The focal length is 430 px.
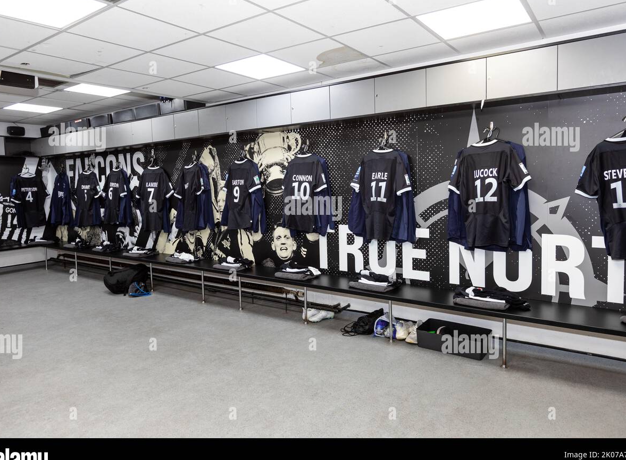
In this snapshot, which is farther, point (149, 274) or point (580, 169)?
point (149, 274)

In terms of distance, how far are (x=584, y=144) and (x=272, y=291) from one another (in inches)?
139

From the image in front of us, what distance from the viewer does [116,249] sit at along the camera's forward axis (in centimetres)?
685

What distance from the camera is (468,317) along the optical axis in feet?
12.8

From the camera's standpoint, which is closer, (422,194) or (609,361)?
(609,361)

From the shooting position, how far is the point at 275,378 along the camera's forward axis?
3149 mm

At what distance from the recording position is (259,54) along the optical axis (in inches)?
143

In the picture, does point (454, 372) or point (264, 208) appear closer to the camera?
point (454, 372)

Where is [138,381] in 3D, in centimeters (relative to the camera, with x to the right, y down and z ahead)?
(-129, 112, 315)

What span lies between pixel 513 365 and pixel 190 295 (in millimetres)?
4019

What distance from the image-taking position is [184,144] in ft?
20.0

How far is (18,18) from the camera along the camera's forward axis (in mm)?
2865

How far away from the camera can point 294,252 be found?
510 centimetres

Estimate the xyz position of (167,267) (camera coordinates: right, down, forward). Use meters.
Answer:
(-1.94, 0.50, 5.71)

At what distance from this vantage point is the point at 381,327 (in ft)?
13.1

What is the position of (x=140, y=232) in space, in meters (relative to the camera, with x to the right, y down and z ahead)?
(-2.78, 0.04, 6.90)

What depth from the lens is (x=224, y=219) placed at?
18.1ft

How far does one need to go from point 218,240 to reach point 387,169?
277 cm

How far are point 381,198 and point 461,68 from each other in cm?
132

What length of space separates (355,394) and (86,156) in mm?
7021

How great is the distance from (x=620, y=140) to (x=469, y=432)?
2300 mm
